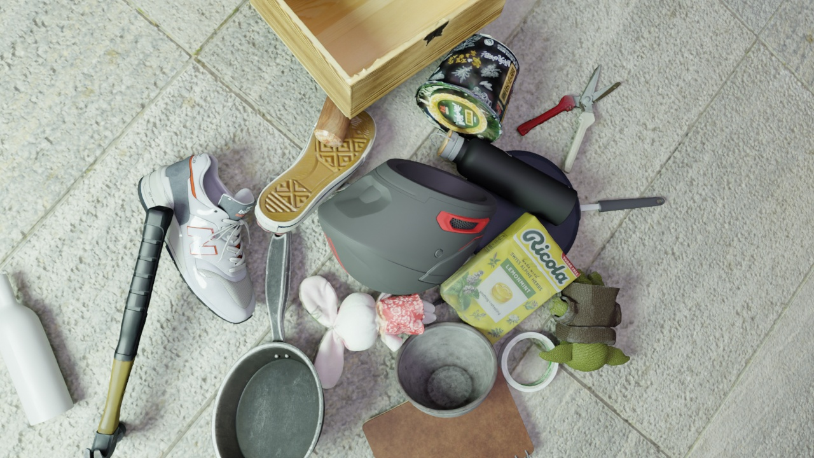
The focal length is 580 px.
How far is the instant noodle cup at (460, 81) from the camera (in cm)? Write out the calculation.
Edge pixels: (482, 34), (456, 132)
True size across the view: about 14.9 cm
Size in the image = sqrt((482 - 456)^2 + (132 - 34)^2) = 101 px
Distance = focal length * true size / size in the image = 580 * 14.9 / 101 = 85.6 cm
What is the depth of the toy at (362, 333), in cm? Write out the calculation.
Edge pixels: (303, 305), (434, 305)
True size across the view: about 18.7 cm
Size in the image = 434 - 303 = 131 px
Distance = focal length * true size / size in the image = 580 * 18.7 / 131 = 82.8 cm
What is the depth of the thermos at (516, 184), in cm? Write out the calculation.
Edge pixels: (442, 140), (571, 211)
True size across the view: about 21.7 cm
Size in the image = sqrt((571 - 442)^2 + (211 - 140)^2) = 147 px
Distance = focal length * true size / size in the image = 580 * 21.7 / 147 = 85.6 cm
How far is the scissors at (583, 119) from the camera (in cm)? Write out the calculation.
Edge pixels: (517, 130), (620, 82)
True size across the view: about 18.2 cm
Size in the image = sqrt((620 - 517)^2 + (130 - 82)^2) = 114 px
Distance = focal length * true size / size in the image = 580 * 18.2 / 114 = 92.6 cm
